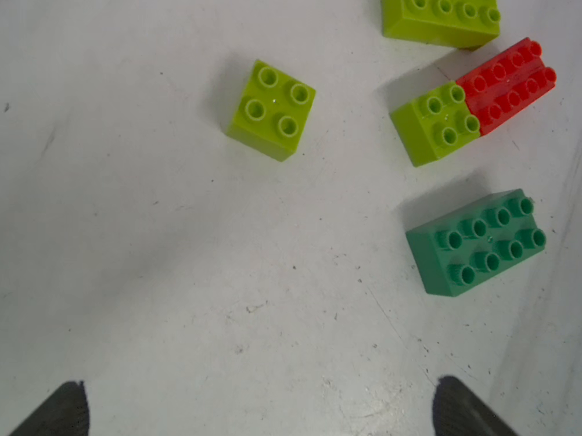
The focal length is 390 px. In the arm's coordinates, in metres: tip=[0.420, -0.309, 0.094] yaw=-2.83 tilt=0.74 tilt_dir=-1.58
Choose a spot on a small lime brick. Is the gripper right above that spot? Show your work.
Small lime brick: pixel (435, 121)
Where the gripper would land: (204, 340)
Error right in the picture ≈ 0.113 m
Error up in the picture ≈ 0.095 m
Picture right, in the arm's axes = (cos(yaw), sin(yaw)) = (cos(-2.83), sin(-2.83)) = (-0.952, -0.307)
Picture up, in the arm's axes = (-sin(yaw), cos(yaw)) = (0.307, -0.952)
Move = error right × picture right + error up × picture up = 0.113 × (-0.952, -0.307) + 0.095 × (0.307, -0.952) = (-0.078, -0.125) m
Goal = tip + move = (0.420, -0.309) + (-0.078, -0.125) = (0.342, -0.434) m
Distance to move = √((-0.078)² + (-0.125)²) = 0.147 m
Lined up (within 0.02 m)? 0.147 ≥ 0.02, so no
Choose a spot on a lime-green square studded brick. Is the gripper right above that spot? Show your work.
Lime-green square studded brick: pixel (272, 114)
Where the gripper would land: (204, 340)
Error right in the picture ≈ 0.026 m
Error up in the picture ≈ 0.090 m
Picture right, in the arm's axes = (cos(yaw), sin(yaw)) = (cos(-2.83), sin(-2.83)) = (-0.952, -0.307)
Picture up, in the arm's axes = (-sin(yaw), cos(yaw)) = (0.307, -0.952)
Move = error right × picture right + error up × picture up = 0.026 × (-0.952, -0.307) + 0.090 × (0.307, -0.952) = (0.003, -0.094) m
Goal = tip + move = (0.420, -0.309) + (0.003, -0.094) = (0.423, -0.403) m
Distance to move = √(0.003² + (-0.094)²) = 0.094 m
Lined up (within 0.02 m)? 0.094 ≥ 0.02, so no
